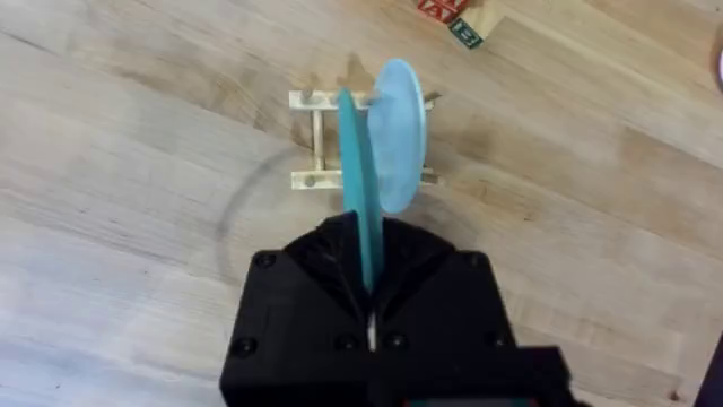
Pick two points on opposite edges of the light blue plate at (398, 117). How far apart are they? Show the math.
Physical span: about 11.0 cm
Edge pixels: (393, 59), (401, 210)
Apparent span = sqrt((401 - 393)^2 + (210 - 59)^2) = 151 px
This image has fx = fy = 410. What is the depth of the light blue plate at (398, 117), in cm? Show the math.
Distance from the camera = focal length * physical span / apparent span = 410 * 11.0 / 151 = 29.9 cm
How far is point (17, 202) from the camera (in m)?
0.331
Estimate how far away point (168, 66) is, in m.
0.342
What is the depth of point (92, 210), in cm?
34.2
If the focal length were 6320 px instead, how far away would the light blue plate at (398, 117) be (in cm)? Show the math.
Distance from the camera = focal length * physical span / apparent span = 6320 * 11.0 / 151 = 460.4 cm
